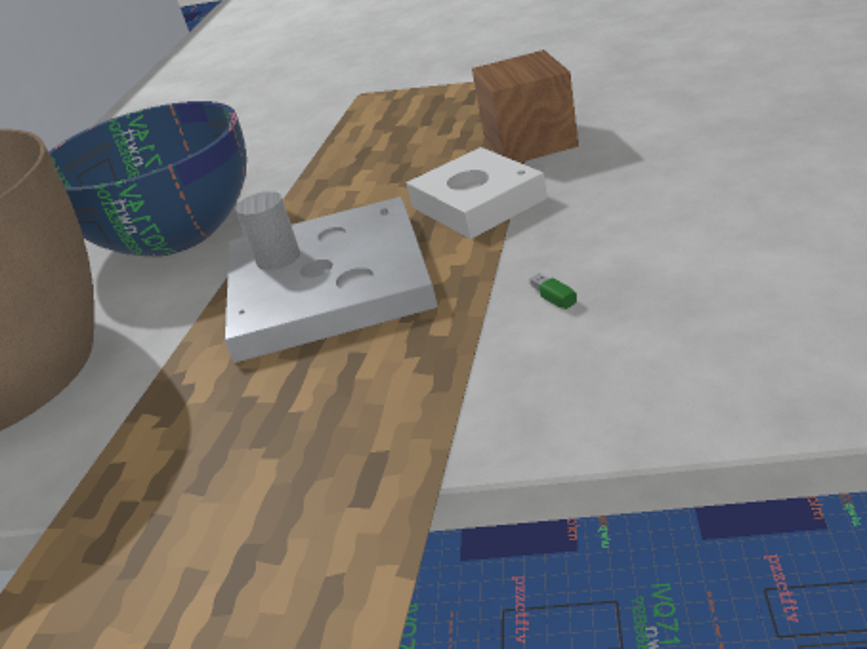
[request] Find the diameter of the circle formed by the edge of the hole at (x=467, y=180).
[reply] 3 cm.
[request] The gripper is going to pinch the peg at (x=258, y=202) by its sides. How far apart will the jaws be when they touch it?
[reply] 3 cm.
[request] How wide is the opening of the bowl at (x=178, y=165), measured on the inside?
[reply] 14 cm.
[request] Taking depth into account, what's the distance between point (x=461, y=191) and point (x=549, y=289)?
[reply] 13 cm.
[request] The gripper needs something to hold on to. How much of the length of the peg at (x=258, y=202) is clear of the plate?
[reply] 4 cm.
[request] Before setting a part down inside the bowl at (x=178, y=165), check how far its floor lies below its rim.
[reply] 8 cm.
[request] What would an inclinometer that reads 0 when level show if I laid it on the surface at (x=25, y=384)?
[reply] 70 degrees.
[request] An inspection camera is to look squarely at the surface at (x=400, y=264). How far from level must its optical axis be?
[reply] 90 degrees.
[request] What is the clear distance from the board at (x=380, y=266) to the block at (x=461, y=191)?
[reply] 1 cm.
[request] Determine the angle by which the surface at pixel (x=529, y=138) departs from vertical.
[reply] 0 degrees.
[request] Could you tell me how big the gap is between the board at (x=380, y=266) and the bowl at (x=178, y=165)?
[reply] 3 cm.
